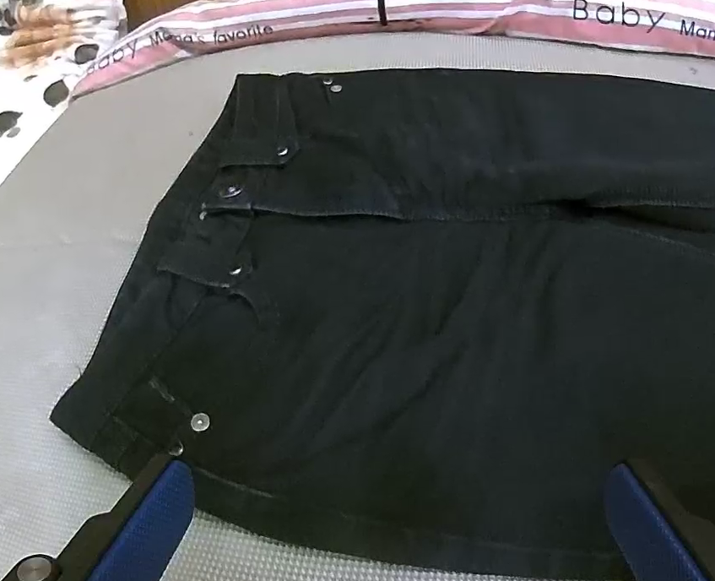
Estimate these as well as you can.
In this image, the depth of point (482, 338) is roughly 25.5 cm.
Ranking point (326, 192) and point (58, 458) by depth, the farther comes out as point (326, 192).
The depth at point (28, 510) is 23.5 cm.
In this image, the depth of point (20, 358) is roughly 31.0 cm.
From the camera's viewpoint, the closer of point (553, 527) and point (38, 187) is point (553, 527).
